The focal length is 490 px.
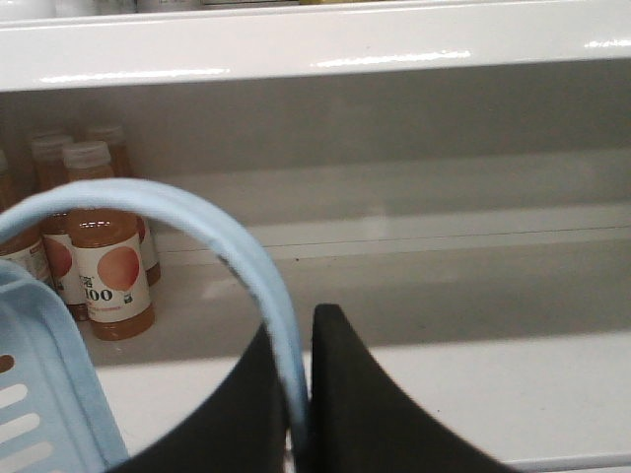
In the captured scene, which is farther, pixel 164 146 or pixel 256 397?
pixel 164 146

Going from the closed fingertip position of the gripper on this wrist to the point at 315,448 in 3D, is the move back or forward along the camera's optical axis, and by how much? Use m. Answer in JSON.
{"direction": "back", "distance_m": 0.021}

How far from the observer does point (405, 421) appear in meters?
0.073

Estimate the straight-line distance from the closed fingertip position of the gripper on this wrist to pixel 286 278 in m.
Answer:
0.462

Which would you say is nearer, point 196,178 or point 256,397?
point 256,397

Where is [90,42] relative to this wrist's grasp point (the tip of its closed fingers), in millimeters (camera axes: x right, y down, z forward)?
(-96, -107, 98)

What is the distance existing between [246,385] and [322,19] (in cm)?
18.5

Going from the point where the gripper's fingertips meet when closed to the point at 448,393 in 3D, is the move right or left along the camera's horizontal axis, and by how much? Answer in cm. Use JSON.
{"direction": "right", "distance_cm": 11.5}

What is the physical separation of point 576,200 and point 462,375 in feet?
1.082

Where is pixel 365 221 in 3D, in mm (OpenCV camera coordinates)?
(79, 7, 645)

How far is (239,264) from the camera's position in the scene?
0.103 metres

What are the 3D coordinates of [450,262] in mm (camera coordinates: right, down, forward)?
(182, 59, 618)

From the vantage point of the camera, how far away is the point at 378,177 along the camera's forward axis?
2.043 ft

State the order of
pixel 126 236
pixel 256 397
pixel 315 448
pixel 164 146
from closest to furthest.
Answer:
pixel 256 397
pixel 315 448
pixel 126 236
pixel 164 146

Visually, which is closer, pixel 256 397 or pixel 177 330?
pixel 256 397

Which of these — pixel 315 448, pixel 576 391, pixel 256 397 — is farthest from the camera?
pixel 576 391

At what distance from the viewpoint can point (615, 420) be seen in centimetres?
36.9

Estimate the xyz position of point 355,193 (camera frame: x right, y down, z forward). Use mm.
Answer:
(65, -28, 631)

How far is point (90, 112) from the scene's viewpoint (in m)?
0.597

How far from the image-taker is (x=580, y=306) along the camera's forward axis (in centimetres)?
52.1

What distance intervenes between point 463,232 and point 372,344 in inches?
9.79

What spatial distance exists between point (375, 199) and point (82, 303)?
1.193 feet

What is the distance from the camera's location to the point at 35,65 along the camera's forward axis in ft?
0.731

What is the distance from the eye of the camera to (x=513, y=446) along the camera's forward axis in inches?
13.71

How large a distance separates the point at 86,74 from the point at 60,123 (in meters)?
0.425

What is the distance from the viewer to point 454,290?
55.7cm

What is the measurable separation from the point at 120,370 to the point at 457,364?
11.80 inches
